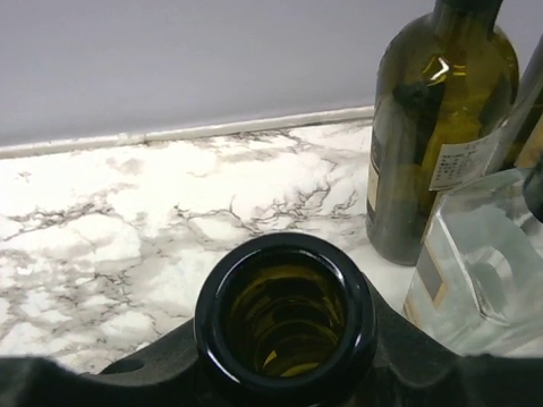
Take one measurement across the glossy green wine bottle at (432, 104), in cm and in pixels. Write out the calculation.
True span ~ 6.9 cm
Edges: (375, 99), (507, 112)
Span in pixels = sqrt((507 - 375)**2 + (112 - 99)**2) = 133 px
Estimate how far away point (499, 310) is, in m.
0.186
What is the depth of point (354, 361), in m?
0.091
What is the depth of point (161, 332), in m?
0.370
